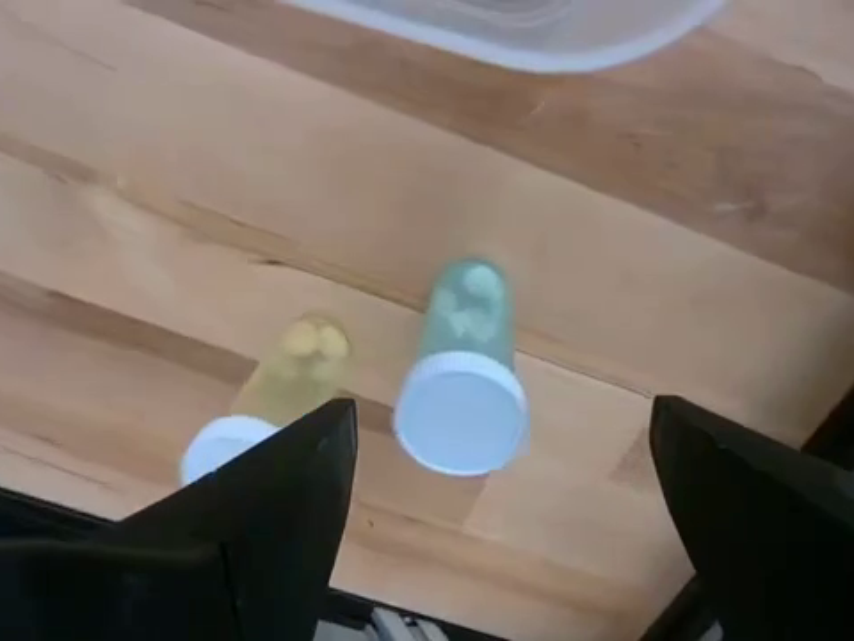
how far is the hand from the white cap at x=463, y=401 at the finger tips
1.0 centimetres
